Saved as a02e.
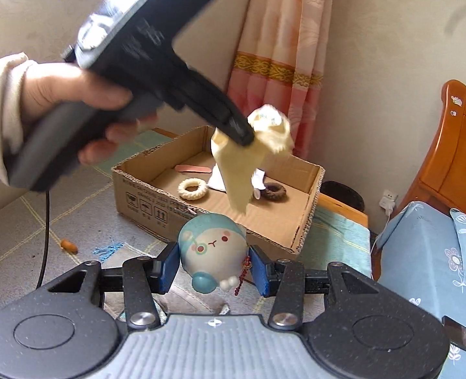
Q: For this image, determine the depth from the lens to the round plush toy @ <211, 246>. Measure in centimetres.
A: Approx. 12.1 centimetres
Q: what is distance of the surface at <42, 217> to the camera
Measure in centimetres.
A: Approx. 28.0 centimetres
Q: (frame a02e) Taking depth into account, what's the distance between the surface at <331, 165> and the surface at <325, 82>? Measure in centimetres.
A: Approx. 42.9 centimetres
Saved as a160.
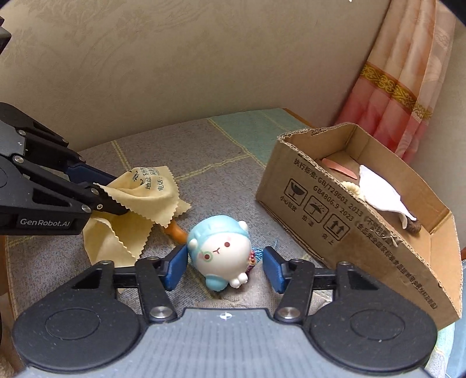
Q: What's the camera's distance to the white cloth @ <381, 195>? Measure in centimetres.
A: Approx. 25.9 centimetres
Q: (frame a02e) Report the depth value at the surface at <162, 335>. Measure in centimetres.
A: Approx. 4.9 centimetres
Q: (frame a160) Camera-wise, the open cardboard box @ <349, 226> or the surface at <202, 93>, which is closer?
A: The open cardboard box @ <349, 226>
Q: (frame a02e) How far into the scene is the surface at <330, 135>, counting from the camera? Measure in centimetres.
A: Approx. 113.6 centimetres
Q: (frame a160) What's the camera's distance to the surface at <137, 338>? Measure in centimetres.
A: Approx. 4.4 centimetres
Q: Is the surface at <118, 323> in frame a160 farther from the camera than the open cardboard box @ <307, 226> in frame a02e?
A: Nope
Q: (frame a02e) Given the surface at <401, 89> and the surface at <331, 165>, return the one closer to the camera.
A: The surface at <401, 89>
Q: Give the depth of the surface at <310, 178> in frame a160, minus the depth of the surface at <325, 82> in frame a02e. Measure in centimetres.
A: -86.9 centimetres
